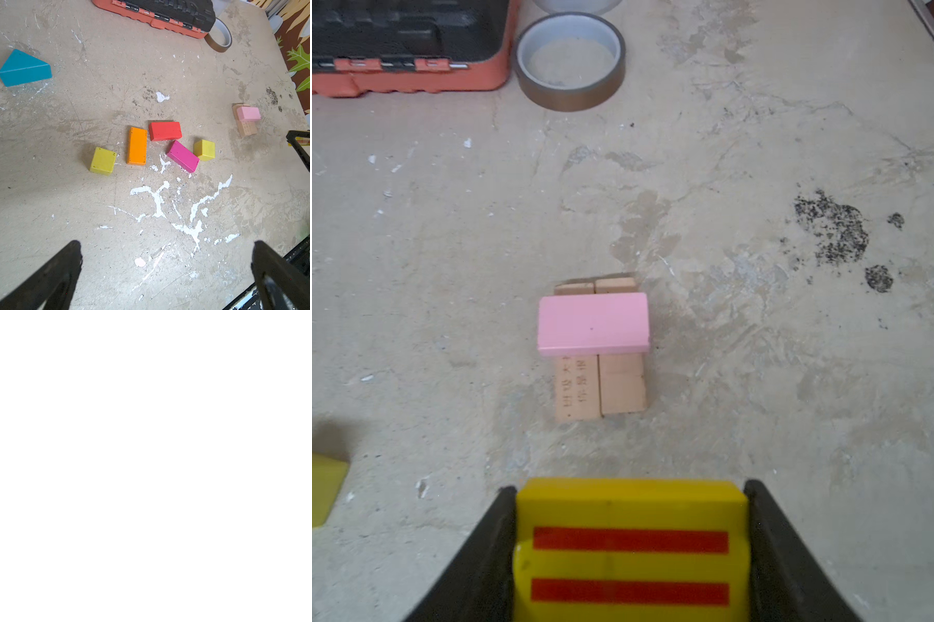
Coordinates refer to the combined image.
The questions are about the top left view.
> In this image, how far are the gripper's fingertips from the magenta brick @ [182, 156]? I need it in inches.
It's 9 inches.
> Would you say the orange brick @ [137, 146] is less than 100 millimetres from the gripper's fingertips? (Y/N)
N
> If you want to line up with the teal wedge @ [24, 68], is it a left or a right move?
Left!
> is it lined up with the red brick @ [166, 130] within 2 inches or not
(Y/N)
Y
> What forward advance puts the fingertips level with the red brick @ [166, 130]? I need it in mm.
Around 240 millimetres forward.
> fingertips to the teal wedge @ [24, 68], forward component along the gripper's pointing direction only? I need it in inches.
Estimated 8 inches.
